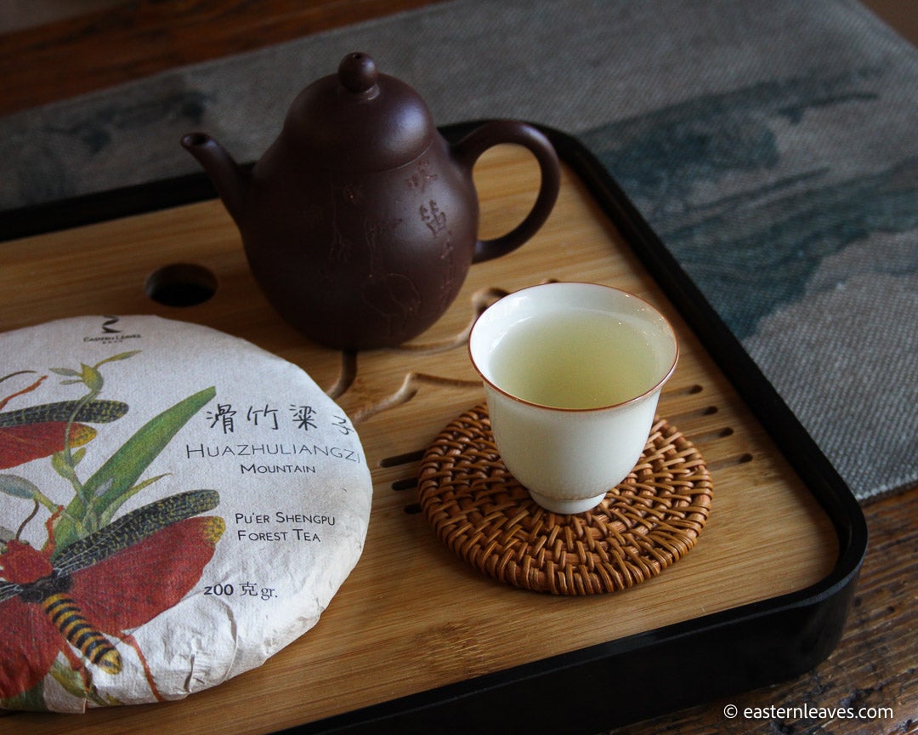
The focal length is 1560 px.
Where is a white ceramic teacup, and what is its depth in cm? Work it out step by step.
Location: (572, 386)
Edge pixels: (566, 511), (577, 283)
Apparent size = sqrt((577 - 566)**2 + (511 - 283)**2) = 228 px
True size ~ 7.4 cm
Depth = focal length * true size / apparent size = 1560 * 7.4 / 228 = 50.6 cm
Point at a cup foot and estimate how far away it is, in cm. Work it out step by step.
Location: (566, 503)
Edge pixels: (529, 496), (597, 504)
Apparent size = sqrt((597 - 529)**2 + (504 - 496)**2) = 68 px
True size ~ 2.3 cm
Depth = focal length * true size / apparent size = 1560 * 2.3 / 68 = 52.8 cm
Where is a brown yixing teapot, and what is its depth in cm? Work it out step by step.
Location: (366, 207)
Edge pixels: (234, 219), (557, 191)
Apparent size = sqrt((557 - 234)**2 + (219 - 191)**2) = 324 px
True size ~ 11.5 cm
Depth = focal length * true size / apparent size = 1560 * 11.5 / 324 = 55.4 cm
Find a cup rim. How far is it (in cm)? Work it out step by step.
Location: (589, 408)
Edge pixels: (468, 353), (679, 351)
Apparent size = sqrt((679 - 468)**2 + (353 - 351)**2) = 211 px
True size ~ 6.5 cm
Depth = focal length * true size / apparent size = 1560 * 6.5 / 211 = 48.1 cm
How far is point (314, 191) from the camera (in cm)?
54.7
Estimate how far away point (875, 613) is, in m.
0.56
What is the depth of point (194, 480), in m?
0.52
